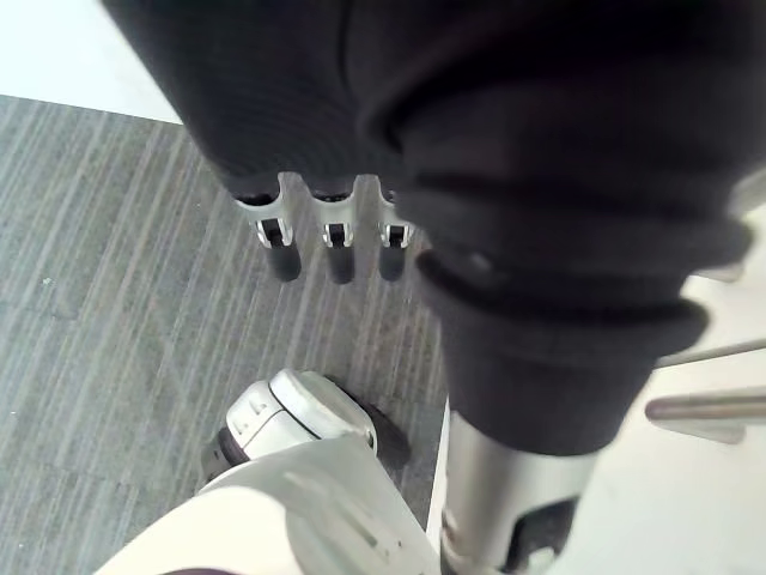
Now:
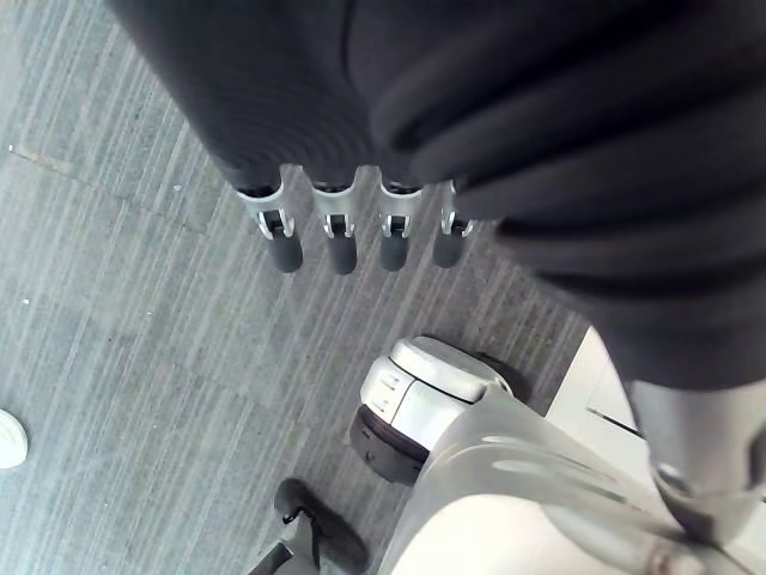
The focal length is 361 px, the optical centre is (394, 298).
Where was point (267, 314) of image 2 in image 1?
[148, 387]
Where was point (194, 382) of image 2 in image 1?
[67, 481]
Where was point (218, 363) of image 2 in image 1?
[94, 453]
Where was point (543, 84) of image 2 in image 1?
on the gripper
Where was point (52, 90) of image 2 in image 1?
out of view
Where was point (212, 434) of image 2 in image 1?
[91, 540]
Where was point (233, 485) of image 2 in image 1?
out of view
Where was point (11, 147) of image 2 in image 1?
out of view
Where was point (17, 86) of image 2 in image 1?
out of view
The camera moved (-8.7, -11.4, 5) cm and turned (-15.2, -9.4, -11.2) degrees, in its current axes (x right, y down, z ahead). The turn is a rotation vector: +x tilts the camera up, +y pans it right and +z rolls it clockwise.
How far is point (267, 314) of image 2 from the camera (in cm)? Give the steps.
Same point in image 1: (148, 387)
Lens distortion: small
With the camera's turn undone = (148, 387) rotated by (15.2, 9.4, 11.2) degrees = (227, 248)
Disparity in y = 248 - 314 = -66 px
Pixels from centre = 248 - 298 = -50 px
Depth = (focal length · move down - pixels from centre · move ahead) / disparity = (361 · (-11.4) - (-50) · 5) / (-66) = (-4115.4 - (-250)) / (-66) = -3865.4 / (-66) = 58.6 cm
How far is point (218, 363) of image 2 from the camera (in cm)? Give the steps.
Same point in image 1: (94, 453)
Lens distortion: small
With the camera's turn undone = (94, 453) rotated by (15.2, 9.4, 11.2) degrees = (183, 294)
Disparity in y = 294 - 363 = -69 px
Pixels from centre = 294 - 298 = -4 px
Depth = (focal length · move down - pixels from centre · move ahead) / disparity = (361 · (-11.4) - (-4) · 5) / (-69) = (-4115.4 - (-20)) / (-69) = -4095.4 / (-69) = 59.4 cm
